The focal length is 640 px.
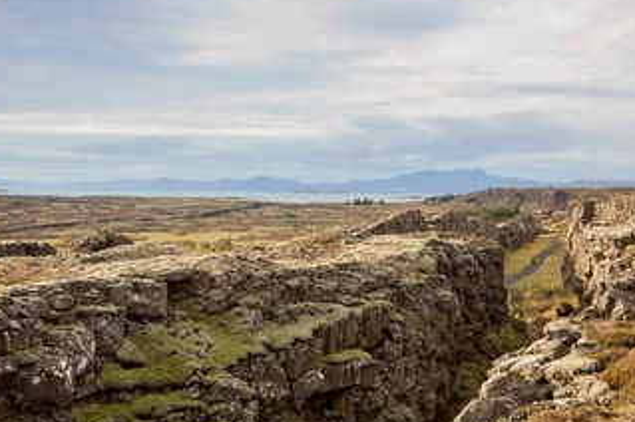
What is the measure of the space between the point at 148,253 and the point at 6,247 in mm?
10808

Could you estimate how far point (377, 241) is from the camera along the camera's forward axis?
1962 inches

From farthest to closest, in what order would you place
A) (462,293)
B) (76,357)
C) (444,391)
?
1. (462,293)
2. (444,391)
3. (76,357)

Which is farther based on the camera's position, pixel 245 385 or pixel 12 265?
pixel 12 265

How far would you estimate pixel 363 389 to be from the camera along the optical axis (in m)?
29.4

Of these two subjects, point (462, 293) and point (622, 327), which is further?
point (462, 293)

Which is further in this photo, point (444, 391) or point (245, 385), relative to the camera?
point (444, 391)

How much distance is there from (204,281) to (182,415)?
715 cm

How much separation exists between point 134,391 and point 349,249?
23654 millimetres

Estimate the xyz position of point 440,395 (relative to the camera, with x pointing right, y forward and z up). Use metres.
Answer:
(7.15, 36.59, -10.72)

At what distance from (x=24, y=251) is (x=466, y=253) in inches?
1237

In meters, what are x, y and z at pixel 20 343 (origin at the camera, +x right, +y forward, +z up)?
(-9.32, 19.88, -4.18)

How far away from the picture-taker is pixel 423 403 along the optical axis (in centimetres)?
3382

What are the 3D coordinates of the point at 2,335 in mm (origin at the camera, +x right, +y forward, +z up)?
(-9694, 19508, -3859)

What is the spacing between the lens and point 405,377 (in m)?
32.4

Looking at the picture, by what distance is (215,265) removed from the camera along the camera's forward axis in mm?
29486

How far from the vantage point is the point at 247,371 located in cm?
2507

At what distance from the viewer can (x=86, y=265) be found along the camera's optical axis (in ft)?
96.7

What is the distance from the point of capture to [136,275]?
2631 centimetres

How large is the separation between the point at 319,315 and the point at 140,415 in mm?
10594

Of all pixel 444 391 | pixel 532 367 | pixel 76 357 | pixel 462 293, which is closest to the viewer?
pixel 76 357

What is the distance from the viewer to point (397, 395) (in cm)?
3176

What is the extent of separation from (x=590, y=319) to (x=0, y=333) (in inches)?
1053
